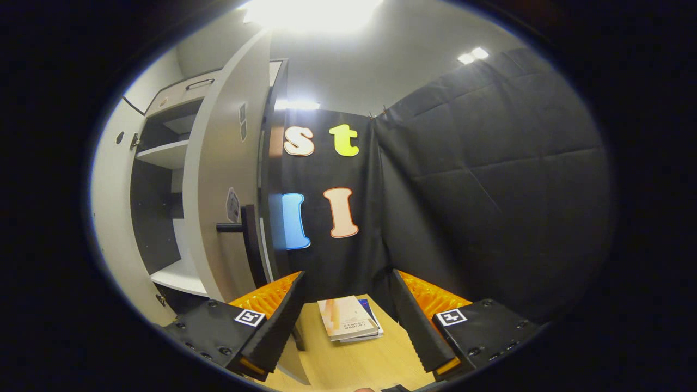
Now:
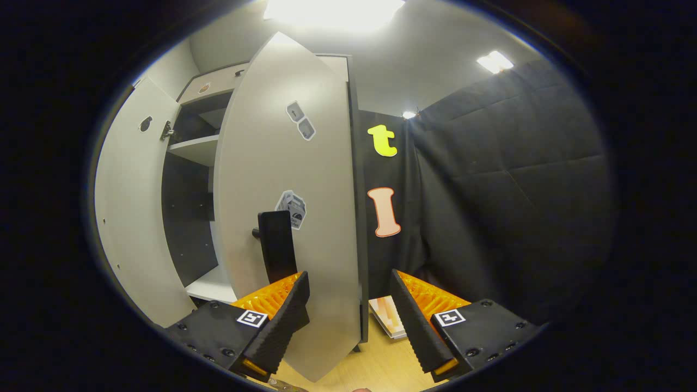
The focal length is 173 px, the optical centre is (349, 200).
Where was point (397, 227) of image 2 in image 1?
[355, 229]
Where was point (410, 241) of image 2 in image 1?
[372, 243]
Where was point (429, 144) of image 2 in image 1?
[392, 142]
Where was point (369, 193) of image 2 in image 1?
[325, 193]
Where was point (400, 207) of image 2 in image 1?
[360, 207]
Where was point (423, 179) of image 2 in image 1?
[385, 179]
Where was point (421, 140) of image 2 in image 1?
[385, 138]
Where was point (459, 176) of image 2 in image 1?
[420, 175]
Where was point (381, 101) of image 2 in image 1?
[347, 100]
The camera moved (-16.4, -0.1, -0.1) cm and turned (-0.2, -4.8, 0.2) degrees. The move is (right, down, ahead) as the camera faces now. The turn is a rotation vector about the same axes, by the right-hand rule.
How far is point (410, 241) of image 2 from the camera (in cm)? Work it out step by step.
In image 1: (372, 243)
Lens distortion: too large to triangulate
Depth by eye ≈ 100.5 cm
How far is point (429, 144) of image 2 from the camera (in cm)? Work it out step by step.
In image 1: (392, 142)
Lens distortion: too large to triangulate
Depth by eye ≈ 98.0 cm
